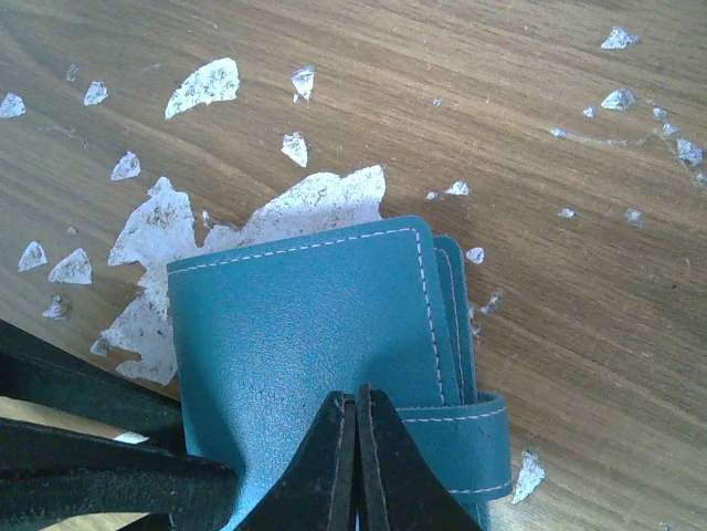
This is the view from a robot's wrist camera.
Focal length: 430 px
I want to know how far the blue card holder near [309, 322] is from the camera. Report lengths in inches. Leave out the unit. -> 4.1
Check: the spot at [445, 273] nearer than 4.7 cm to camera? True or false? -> false
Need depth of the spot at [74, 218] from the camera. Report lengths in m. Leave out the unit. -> 0.141
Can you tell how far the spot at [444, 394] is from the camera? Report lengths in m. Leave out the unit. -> 0.096
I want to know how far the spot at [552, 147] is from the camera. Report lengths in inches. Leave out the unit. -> 4.3
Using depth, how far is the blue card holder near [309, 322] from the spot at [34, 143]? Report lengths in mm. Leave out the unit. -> 120
